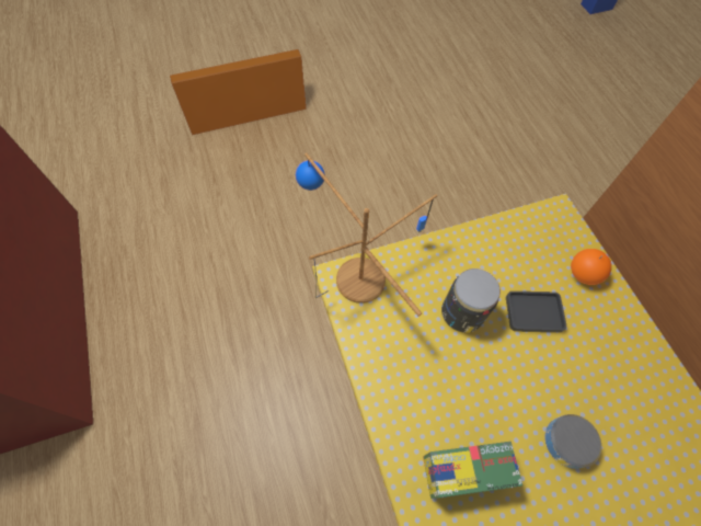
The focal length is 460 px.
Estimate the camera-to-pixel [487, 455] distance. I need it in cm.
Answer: 72.4 centimeters
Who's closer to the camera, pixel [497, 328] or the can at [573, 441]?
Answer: The can at [573, 441]
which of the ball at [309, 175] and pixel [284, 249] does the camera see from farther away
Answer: Pixel [284, 249]
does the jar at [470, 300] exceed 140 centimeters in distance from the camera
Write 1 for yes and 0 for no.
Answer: 0
